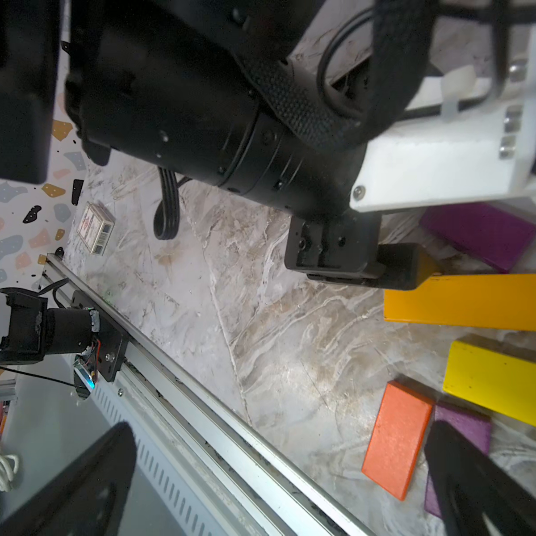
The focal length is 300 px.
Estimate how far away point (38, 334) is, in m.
0.41
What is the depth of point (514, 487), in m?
0.07
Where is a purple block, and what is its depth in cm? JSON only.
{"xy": [492, 235], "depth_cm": 18.3}
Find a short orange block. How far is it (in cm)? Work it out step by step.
Location: (406, 408)
Edge pixels: (382, 487), (411, 390)
Span in pixels = √((411 - 382)² + (487 - 390)²) = 101 px
Real span ≈ 6.2 cm
Depth = focal length · real span / span in pixels = 300 · 6.2 / 101 = 18.4 cm
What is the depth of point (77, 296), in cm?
52.4
